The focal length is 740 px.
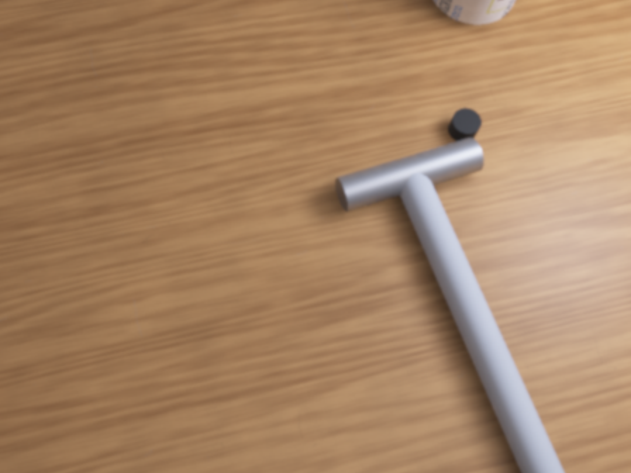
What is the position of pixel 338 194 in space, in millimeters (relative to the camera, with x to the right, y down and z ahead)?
(17, -32, 559)

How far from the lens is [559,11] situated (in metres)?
0.641

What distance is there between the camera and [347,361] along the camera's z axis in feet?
1.709

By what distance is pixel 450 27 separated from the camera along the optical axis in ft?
2.057

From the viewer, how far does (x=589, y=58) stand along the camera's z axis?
2.055 feet

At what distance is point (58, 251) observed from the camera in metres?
0.531

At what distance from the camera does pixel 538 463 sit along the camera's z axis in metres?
0.484

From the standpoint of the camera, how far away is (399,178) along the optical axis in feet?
1.789

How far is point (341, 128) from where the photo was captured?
1.918 ft

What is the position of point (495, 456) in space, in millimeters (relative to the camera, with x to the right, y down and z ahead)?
(120, 147, 507)

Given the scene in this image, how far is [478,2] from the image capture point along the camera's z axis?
596mm
